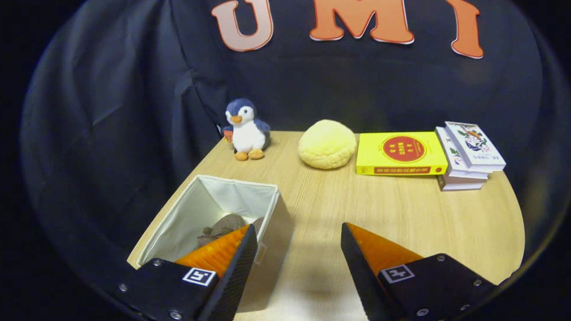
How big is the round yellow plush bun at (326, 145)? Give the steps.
Real span ≈ 15.7 cm
Opposite edges: (305, 130), (348, 161)
Span in pixels = √((348 - 305)² + (161 - 130)²) = 53 px
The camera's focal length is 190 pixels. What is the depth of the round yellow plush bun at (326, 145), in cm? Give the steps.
Distance = focal length · real span / span in pixels = 190 · 15.7 / 53 = 56.3 cm
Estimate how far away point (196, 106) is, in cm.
88.7
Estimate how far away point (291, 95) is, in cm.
77.1
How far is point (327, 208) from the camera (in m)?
0.45
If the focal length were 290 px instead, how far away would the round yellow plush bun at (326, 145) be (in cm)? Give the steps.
Distance = focal length · real span / span in pixels = 290 · 15.7 / 53 = 85.9 cm
